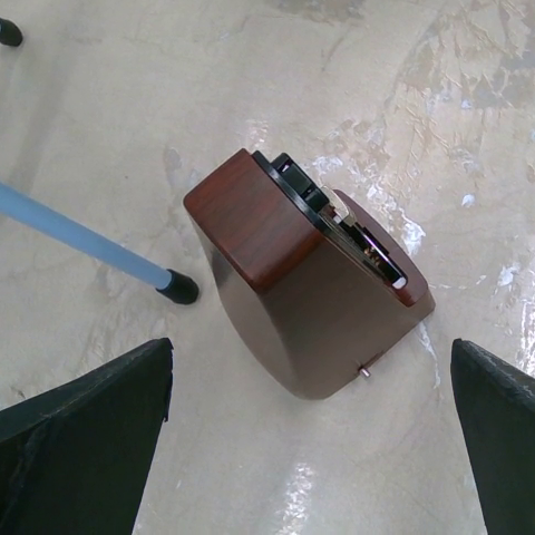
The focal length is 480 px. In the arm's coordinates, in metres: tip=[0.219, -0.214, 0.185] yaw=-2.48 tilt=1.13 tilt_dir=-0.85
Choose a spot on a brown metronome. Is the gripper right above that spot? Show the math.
Brown metronome: pixel (326, 295)
Where the gripper would land: (344, 378)
Gap right in the image ≈ 0.005 m (as if seen from straight overhead; perspective puts the point's pixel left of the landing spot)
Gap up in the image ≈ 0.019 m
Image right, in the arm's axes = (cos(yaw), sin(yaw)) = (cos(-2.48), sin(-2.48)) = (-0.789, -0.614)
Image up, in the arm's axes = (-sin(yaw), cos(yaw)) = (0.614, -0.789)
Move = gap right * image right + gap up * image up = 0.005 * (-0.789, -0.614) + 0.019 * (0.614, -0.789) = (0.008, -0.018) m
Target = tip + move = (0.219, -0.214) + (0.008, -0.018) = (0.227, -0.232) m
Distance to move = sqrt(0.008^2 + (-0.018)^2) = 0.01970 m
Lined up (within 0.02 m)? 0.01970 < 0.02, so yes
